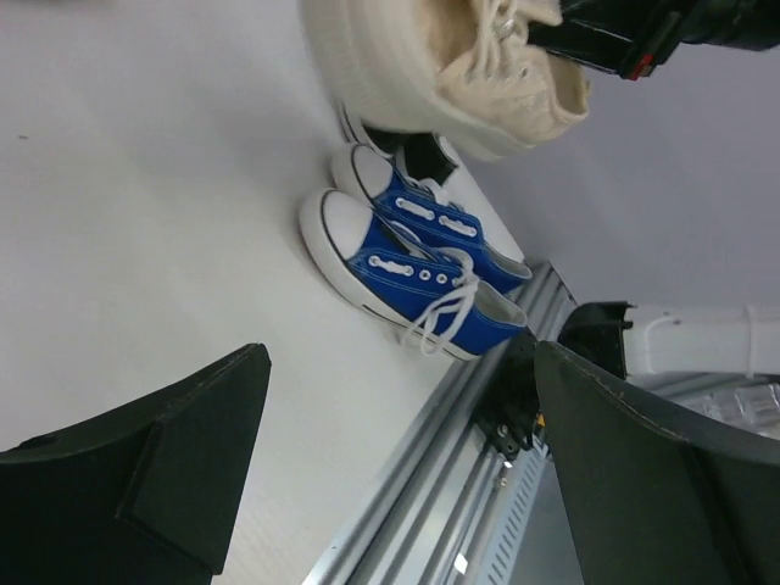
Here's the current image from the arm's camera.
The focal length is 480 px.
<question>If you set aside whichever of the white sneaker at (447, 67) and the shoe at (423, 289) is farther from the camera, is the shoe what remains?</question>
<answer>No.</answer>
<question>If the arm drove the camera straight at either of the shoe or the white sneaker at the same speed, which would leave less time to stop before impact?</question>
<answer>The white sneaker.</answer>
